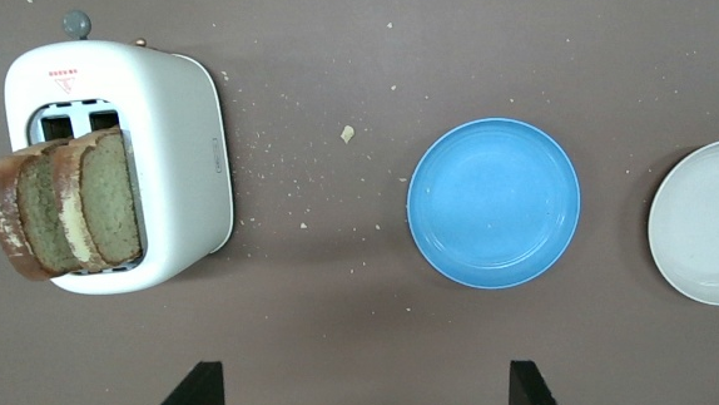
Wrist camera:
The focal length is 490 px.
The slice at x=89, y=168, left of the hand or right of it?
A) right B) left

B

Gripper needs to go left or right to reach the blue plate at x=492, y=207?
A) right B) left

A

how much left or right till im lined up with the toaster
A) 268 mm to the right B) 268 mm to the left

B

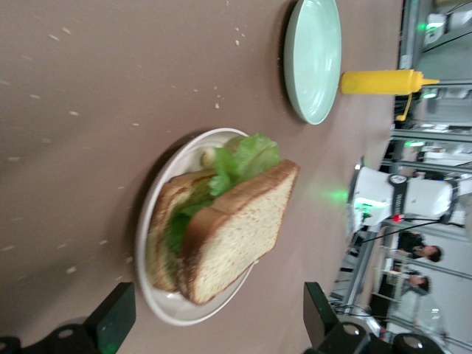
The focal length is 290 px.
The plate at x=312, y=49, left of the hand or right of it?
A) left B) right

B

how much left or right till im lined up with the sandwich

6 mm to the left

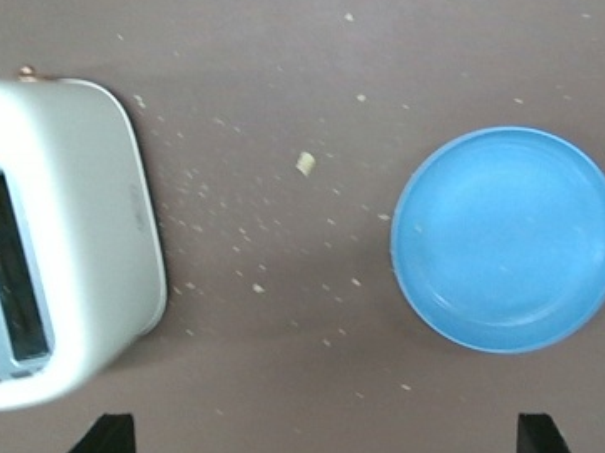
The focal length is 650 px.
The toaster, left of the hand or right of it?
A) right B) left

B

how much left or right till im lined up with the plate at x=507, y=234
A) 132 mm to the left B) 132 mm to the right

B

